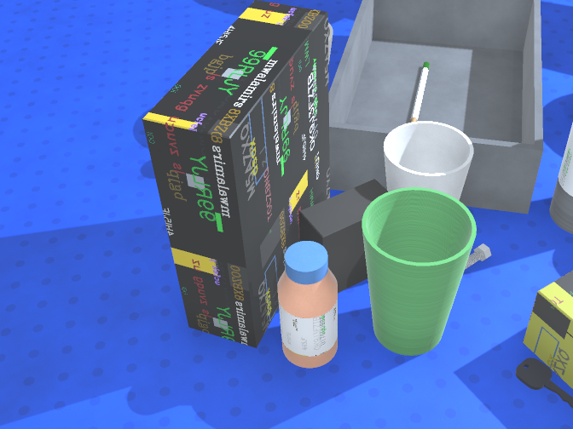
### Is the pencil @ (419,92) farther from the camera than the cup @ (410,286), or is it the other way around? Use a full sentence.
As for the pencil @ (419,92) and the cup @ (410,286), the farther away is the pencil.

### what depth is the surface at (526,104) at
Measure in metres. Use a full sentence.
The camera sees the surface at (526,104) at a depth of 0.745 meters.

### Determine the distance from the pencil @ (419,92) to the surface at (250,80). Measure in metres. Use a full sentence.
The vector from the pencil @ (419,92) to the surface at (250,80) has a length of 0.375 meters.

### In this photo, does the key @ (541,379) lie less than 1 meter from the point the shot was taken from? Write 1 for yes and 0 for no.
1

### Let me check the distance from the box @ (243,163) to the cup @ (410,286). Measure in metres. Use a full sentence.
The direct distance between the box @ (243,163) and the cup @ (410,286) works out to 0.142 meters.

